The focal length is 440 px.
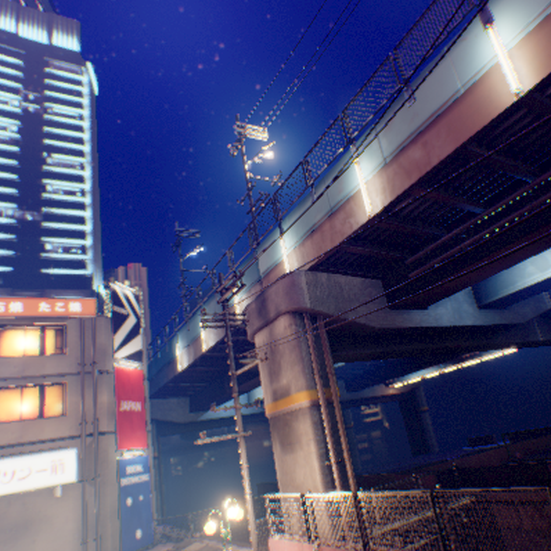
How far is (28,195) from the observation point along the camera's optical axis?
177 feet

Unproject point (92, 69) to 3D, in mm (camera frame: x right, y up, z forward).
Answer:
(-25661, 29041, 65311)

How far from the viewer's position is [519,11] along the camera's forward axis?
907cm

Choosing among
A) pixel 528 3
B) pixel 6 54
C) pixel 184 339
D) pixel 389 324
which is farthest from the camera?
pixel 6 54

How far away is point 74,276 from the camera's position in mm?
52488

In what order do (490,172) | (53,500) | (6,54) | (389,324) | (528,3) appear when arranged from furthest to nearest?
(6,54) > (53,500) > (389,324) > (490,172) > (528,3)

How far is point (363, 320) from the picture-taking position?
53.5ft

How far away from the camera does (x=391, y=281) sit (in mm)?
17076

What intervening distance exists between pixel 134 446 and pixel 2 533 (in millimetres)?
6383

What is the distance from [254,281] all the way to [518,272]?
11328 mm

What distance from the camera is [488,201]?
13.4m

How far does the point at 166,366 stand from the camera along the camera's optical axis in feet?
106

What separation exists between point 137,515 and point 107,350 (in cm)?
837

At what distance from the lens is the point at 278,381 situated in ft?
52.8

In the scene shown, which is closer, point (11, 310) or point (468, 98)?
point (468, 98)

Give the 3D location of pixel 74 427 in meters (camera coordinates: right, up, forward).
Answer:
(-9.48, -7.23, 21.58)

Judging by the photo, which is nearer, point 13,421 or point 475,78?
point 475,78

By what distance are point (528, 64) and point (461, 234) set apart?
607cm

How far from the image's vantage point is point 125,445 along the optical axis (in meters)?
22.9

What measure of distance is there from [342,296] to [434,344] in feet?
20.1

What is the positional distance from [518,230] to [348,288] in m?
6.22

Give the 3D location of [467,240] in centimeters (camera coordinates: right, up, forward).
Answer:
(608, 110, 1361)

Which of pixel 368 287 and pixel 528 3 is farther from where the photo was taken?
pixel 368 287
